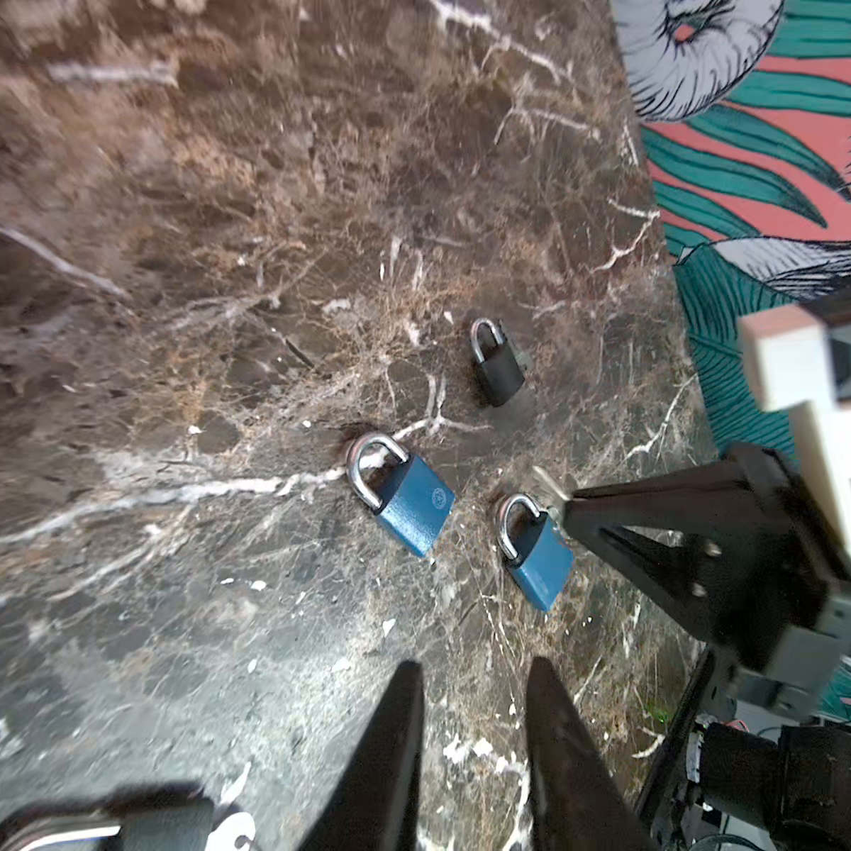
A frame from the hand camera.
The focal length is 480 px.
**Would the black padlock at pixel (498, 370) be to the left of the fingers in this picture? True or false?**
False.

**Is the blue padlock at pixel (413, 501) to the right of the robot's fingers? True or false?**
False.

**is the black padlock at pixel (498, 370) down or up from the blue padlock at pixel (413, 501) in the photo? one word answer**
Up.

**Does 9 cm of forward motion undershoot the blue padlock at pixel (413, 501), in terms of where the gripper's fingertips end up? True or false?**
True.

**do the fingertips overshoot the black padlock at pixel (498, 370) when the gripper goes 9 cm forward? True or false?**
False.

